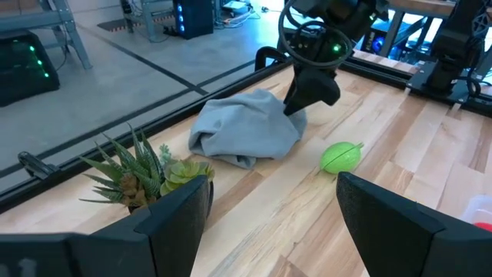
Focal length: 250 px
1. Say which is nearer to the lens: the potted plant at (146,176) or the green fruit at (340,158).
The potted plant.
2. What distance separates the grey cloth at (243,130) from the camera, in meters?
~0.412 m.
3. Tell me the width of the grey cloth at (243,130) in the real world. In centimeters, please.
~18.9 cm.
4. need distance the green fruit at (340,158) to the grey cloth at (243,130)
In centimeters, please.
~16.1 cm.
